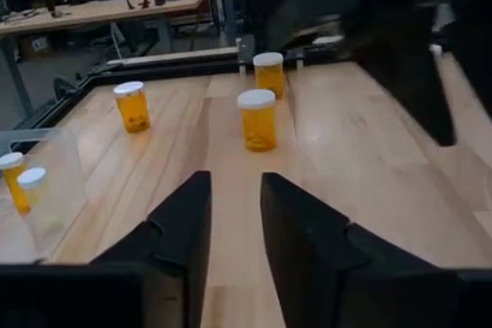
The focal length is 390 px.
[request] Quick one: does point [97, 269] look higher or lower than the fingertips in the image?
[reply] Lower.
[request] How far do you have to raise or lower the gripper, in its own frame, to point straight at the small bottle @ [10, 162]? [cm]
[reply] Down by 11.8 cm.
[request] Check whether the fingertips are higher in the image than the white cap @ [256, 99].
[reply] No.
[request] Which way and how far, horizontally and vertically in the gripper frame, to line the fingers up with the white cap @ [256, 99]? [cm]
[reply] Right by 4.7 cm, down by 7.1 cm.
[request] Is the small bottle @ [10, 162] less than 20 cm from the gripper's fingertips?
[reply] No.
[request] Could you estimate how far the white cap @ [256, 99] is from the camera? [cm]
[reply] About 46.0 cm.
